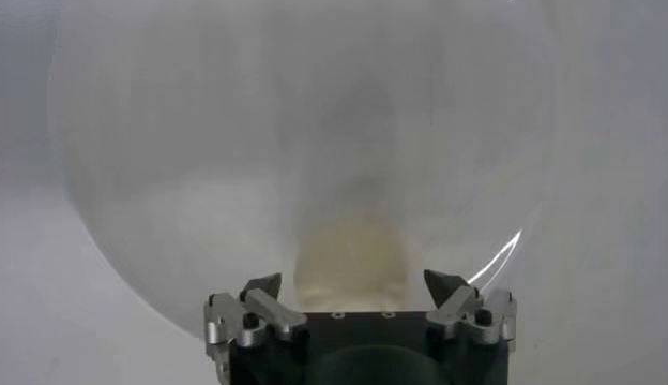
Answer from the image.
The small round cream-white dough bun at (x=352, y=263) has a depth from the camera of 25.1 cm.
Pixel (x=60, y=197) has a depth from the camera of 22.0 cm.
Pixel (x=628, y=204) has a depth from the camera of 28.7 cm.
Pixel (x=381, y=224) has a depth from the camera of 25.0 cm.
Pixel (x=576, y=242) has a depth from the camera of 28.6 cm.
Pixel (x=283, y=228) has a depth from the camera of 24.3 cm.
